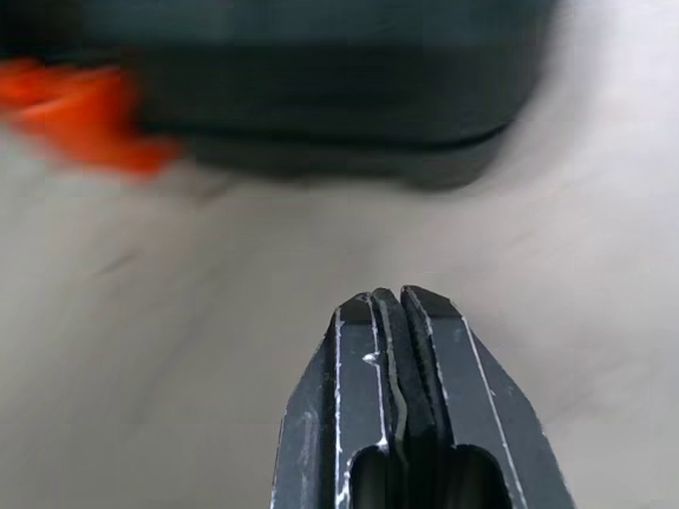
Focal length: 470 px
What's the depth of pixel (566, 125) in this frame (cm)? 14.7
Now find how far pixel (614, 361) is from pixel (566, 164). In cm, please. 6.0
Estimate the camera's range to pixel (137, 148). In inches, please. 5.8
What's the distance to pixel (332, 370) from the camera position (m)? 0.066
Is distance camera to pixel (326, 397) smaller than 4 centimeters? No.
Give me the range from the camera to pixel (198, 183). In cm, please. 15.7
